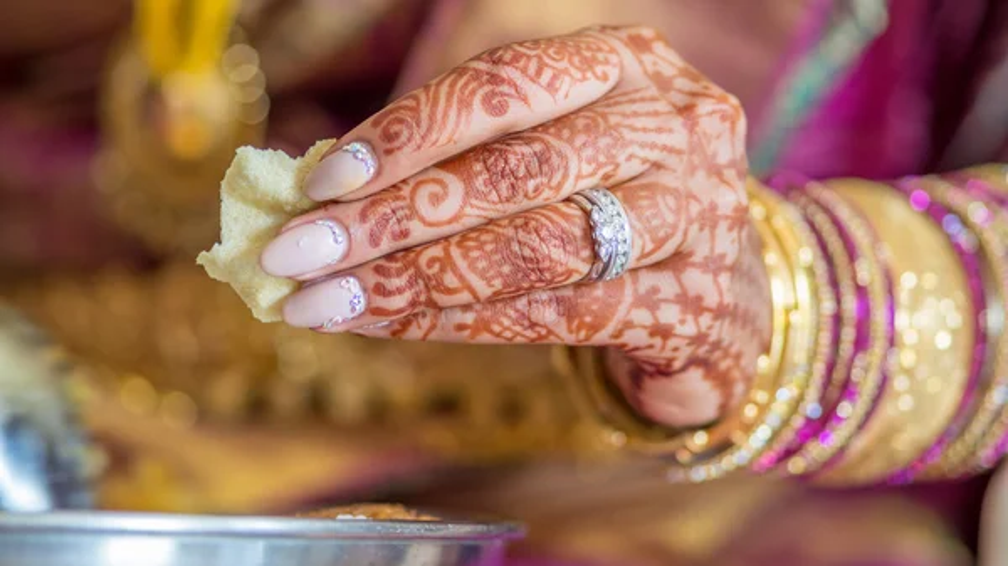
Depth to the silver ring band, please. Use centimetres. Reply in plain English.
The silver ring band appears at a camera distance of 33.7 cm.
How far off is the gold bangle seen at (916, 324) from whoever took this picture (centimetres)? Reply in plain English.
Seen from the camera, the gold bangle seen at (916, 324) lies at a depth of 40.5 cm.
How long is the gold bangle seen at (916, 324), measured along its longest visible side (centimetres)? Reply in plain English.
The length of the gold bangle seen at (916, 324) is about 6.6 cm.
